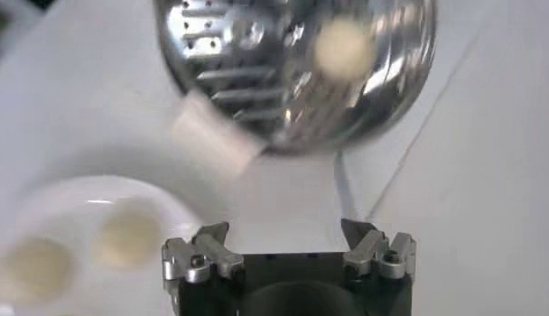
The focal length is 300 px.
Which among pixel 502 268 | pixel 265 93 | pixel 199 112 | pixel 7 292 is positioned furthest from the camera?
pixel 502 268

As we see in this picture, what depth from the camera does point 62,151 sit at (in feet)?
1.367

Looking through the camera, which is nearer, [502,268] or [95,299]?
[95,299]

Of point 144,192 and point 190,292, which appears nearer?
point 190,292

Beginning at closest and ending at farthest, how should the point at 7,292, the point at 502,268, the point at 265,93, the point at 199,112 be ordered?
1. the point at 199,112
2. the point at 265,93
3. the point at 7,292
4. the point at 502,268

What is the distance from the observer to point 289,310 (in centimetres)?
11.9

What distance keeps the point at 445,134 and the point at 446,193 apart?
115 mm

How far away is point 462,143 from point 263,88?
46.8 cm

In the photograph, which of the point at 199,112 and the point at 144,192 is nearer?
the point at 199,112

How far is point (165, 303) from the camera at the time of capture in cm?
43.7

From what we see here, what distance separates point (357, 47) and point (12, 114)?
460 millimetres

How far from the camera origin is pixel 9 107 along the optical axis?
0.403m

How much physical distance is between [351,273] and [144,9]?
473 mm

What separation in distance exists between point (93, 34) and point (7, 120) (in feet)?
0.534

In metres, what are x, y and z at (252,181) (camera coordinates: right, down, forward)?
(-0.036, 0.039, 0.485)

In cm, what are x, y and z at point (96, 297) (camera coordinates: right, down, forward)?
(-25.2, 19.7, 41.6)

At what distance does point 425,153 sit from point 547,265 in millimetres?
393

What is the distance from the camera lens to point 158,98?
451 mm

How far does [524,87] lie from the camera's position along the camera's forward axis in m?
0.634

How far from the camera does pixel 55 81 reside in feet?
1.367

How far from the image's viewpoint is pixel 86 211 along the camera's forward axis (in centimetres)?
40.8

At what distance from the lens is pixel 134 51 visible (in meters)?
0.444

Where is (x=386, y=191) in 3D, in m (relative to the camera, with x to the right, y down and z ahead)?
(0.206, 0.062, 0.544)
